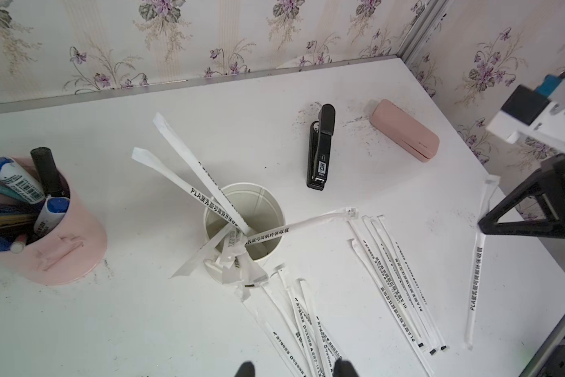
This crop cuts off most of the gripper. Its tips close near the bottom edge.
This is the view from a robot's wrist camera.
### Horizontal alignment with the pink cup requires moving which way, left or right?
left

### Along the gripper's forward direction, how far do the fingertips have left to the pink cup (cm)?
17.5 centimetres

